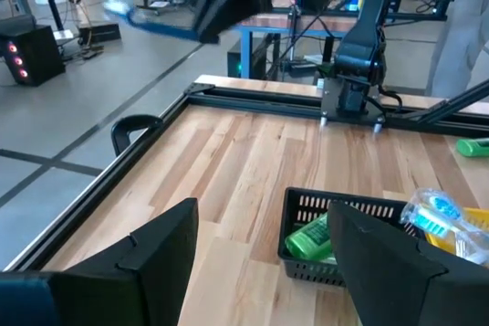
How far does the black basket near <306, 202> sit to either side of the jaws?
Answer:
right: 80 millimetres
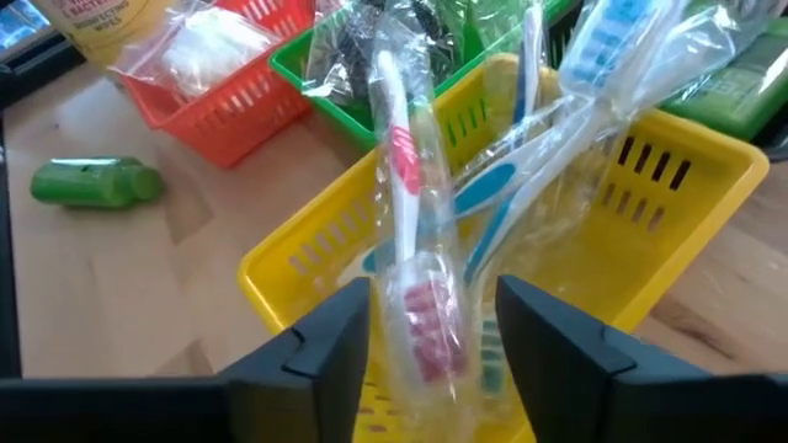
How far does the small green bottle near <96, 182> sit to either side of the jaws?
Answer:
left: 221 millimetres
